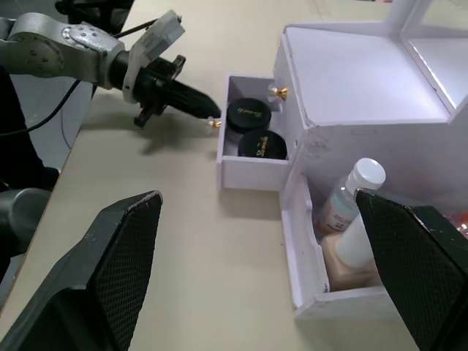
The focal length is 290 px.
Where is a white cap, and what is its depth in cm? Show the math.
Pixel: (368, 173)
Endpoints: (352, 169), (379, 187)
Size in the image = √((379 - 352)² + (187 - 169)²) = 32 px
True size ≈ 2.1 cm
Depth = focal length · true size / size in the image = 290 · 2.1 / 32 = 19.0 cm
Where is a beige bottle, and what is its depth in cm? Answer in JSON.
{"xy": [348, 255], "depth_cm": 19.4}
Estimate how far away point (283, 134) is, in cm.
30.9
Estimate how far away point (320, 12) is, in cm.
61.8
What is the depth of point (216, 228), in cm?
28.0
